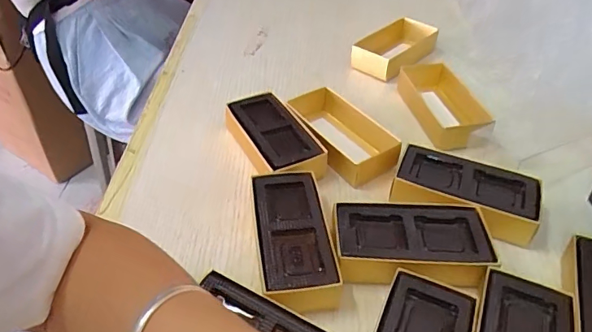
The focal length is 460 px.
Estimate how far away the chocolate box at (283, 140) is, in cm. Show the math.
Endpoints: (248, 96), (319, 178)
Physical size ≈ 10.7 cm
Size in the image = sqrt((319 - 248)^2 + (178 - 96)^2) = 108 px
Depth = focal length * physical size / size in the image = 460 * 10.7 / 108 = 45.6 cm
